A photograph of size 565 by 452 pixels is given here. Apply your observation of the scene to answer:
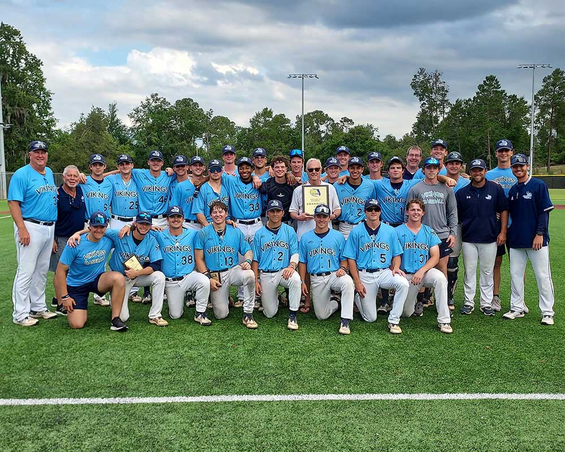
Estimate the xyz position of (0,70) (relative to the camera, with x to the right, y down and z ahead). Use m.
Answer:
(-27.04, -14.91, 44.78)

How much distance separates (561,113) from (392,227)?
260 ft

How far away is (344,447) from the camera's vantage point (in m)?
3.25

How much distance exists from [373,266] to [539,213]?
7.21 feet

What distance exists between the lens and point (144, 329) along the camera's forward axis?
18.8 feet

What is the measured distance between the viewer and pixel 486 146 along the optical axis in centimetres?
6347

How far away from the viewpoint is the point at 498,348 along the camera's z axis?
5.10 meters

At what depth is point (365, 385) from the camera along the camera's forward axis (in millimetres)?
4195

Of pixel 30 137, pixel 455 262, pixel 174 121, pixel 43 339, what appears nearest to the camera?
pixel 43 339

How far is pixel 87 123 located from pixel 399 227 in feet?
260

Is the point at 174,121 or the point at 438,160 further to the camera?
the point at 174,121

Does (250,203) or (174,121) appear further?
(174,121)

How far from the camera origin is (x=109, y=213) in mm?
6820

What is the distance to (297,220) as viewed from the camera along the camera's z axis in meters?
6.84

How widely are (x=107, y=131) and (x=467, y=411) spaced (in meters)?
77.6

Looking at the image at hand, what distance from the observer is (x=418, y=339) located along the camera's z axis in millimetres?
5359

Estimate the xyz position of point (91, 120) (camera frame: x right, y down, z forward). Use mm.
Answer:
(-30671, -16949, 75188)

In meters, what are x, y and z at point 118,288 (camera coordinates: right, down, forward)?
(-2.01, 0.77, 5.71)

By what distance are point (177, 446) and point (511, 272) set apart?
4904 mm

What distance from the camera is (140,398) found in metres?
3.95

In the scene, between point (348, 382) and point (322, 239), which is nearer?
point (348, 382)

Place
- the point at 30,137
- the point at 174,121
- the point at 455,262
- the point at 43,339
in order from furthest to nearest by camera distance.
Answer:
the point at 174,121 → the point at 30,137 → the point at 455,262 → the point at 43,339

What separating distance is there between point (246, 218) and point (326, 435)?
12.8 feet
